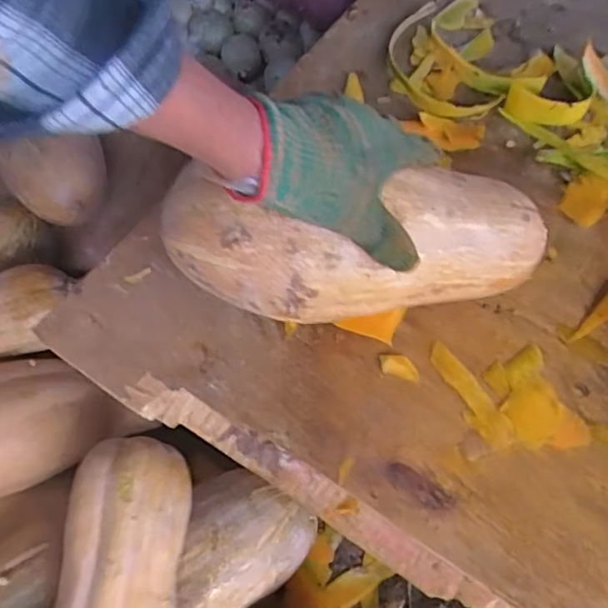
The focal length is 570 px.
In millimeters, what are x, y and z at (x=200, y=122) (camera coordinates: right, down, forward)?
(-51, -90, 281)

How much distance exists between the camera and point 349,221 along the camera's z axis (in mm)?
336

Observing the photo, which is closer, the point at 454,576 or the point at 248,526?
the point at 454,576

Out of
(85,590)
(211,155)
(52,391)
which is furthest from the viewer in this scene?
(52,391)

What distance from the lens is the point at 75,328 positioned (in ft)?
1.53

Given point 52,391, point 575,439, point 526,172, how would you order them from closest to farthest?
point 575,439 → point 526,172 → point 52,391

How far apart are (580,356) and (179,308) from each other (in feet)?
1.08

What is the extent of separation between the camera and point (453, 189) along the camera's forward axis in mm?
397

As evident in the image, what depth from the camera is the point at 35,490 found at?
63.8 centimetres

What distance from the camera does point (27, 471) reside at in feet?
1.99

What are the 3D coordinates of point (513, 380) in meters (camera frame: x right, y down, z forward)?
(0.164, 0.060, 0.442)

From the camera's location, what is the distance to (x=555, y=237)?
1.672 feet

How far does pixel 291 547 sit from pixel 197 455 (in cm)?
22.1

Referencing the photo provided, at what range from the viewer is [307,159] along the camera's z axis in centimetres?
32.1

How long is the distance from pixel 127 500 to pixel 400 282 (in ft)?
1.03

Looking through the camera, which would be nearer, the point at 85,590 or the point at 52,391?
the point at 85,590

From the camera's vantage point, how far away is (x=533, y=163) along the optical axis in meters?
0.56

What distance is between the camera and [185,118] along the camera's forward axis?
0.27 metres

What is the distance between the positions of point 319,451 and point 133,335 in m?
0.18

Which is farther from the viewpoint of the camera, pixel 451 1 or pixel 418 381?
pixel 451 1

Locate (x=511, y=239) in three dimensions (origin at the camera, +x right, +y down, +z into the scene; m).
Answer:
(0.151, -0.047, 0.412)

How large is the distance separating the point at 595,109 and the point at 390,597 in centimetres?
59.3

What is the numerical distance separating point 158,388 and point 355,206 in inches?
8.68
